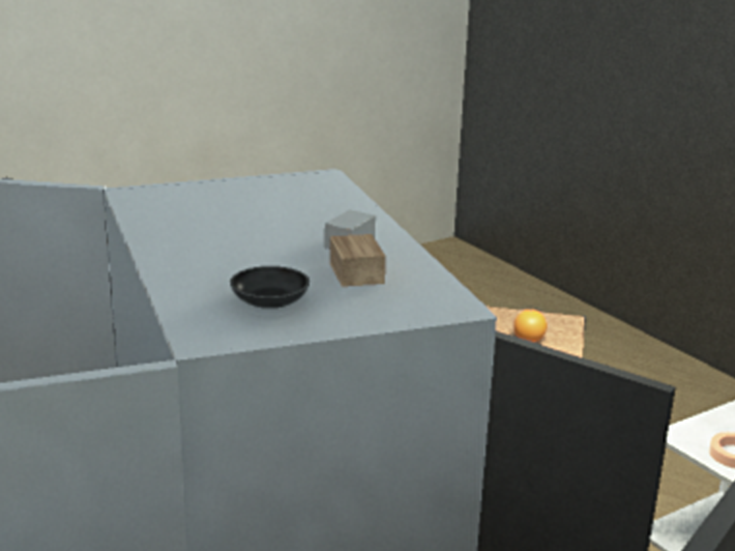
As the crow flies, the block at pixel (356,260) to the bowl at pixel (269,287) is 0.09 meters.
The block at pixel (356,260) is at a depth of 1.14 meters.
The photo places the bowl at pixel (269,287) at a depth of 1.13 meters.
